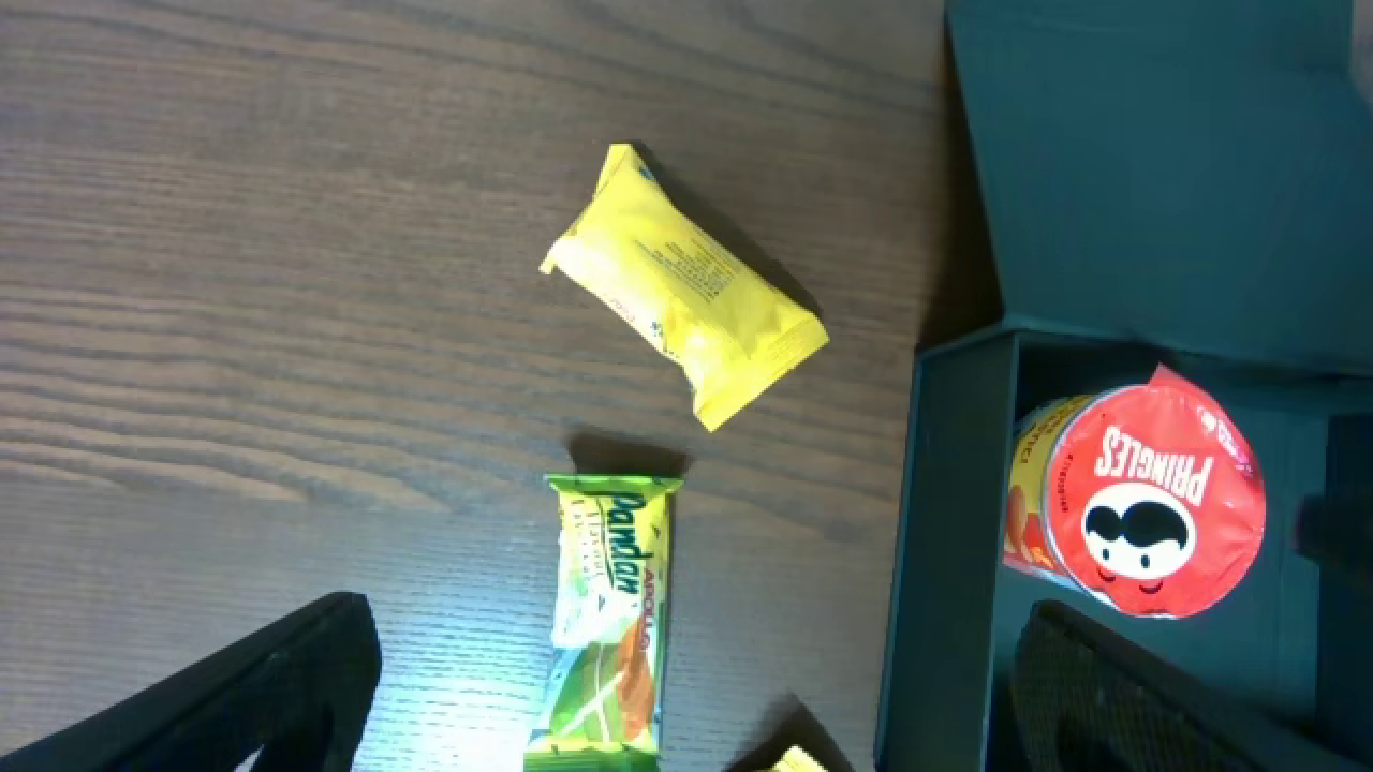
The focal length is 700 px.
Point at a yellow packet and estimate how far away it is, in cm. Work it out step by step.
Location: (636, 254)
Opposite edges: (587, 206), (772, 383)
Apparent size = sqrt((772 - 587)**2 + (383 - 206)**2) = 256 px
Physical size ~ 10.3 cm
Distance from the camera = focal length * physical size / apparent size = 700 * 10.3 / 256 = 28.2 cm
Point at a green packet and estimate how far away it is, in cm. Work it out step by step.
Location: (597, 728)
Opposite edges: (555, 620), (664, 629)
Apparent size = sqrt((664 - 555)**2 + (629 - 620)**2) = 109 px
Physical size ~ 4.6 cm
Distance from the camera = focal length * physical size / apparent size = 700 * 4.6 / 109 = 29.5 cm
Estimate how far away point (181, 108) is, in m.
0.30
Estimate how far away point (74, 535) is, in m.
0.29
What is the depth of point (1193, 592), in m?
0.21
